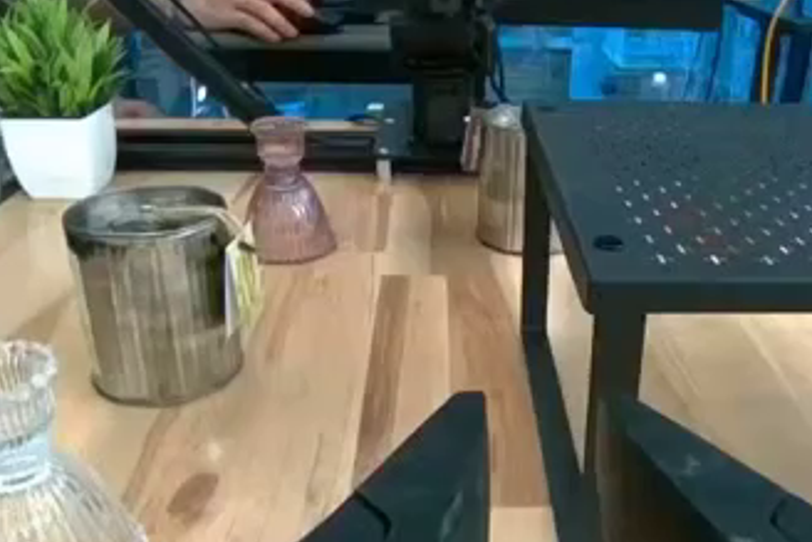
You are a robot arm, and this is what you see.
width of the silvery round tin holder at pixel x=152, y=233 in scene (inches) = 2.7
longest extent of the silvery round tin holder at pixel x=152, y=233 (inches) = 4.3
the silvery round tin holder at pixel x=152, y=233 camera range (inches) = 14.5
